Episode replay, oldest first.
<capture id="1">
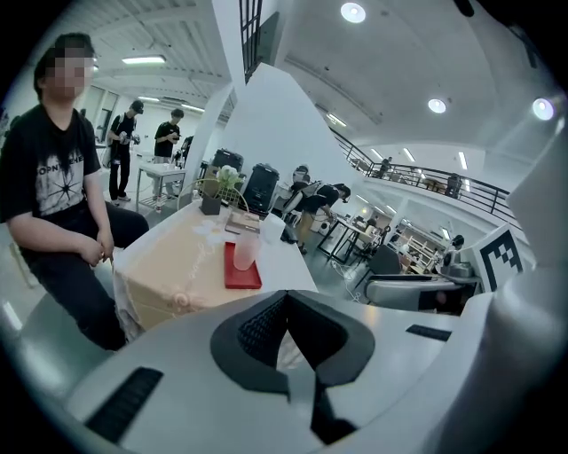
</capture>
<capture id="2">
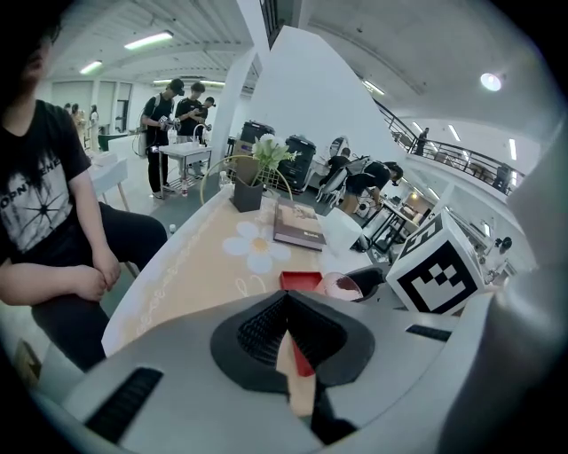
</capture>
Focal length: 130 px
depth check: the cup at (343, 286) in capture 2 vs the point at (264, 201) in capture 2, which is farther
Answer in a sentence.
Of the cup at (343, 286) in capture 2 and the point at (264, 201) in capture 2, the one sitting further away is the point at (264, 201) in capture 2.
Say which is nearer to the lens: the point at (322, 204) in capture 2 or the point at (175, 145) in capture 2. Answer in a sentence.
Of the point at (322, 204) in capture 2 and the point at (175, 145) in capture 2, the lower depth value goes to the point at (175, 145) in capture 2.
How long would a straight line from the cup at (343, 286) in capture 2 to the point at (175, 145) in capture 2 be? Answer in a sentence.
The real-world distance between the cup at (343, 286) in capture 2 and the point at (175, 145) in capture 2 is approximately 7.6 ft.
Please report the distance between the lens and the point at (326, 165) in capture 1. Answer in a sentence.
The estimated depth of the point at (326, 165) in capture 1 from the camera is 12.0 ft.
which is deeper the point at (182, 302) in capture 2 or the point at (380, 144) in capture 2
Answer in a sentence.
Comparing the point at (182, 302) in capture 2 with the point at (380, 144) in capture 2, the object at greater depth is the point at (380, 144) in capture 2.
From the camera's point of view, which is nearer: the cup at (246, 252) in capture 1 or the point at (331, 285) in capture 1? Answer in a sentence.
Between the cup at (246, 252) in capture 1 and the point at (331, 285) in capture 1, the lens is nearest to the cup at (246, 252) in capture 1.
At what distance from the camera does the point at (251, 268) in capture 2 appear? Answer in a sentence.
Seen from the camera, the point at (251, 268) in capture 2 lies at a depth of 0.9 ft.
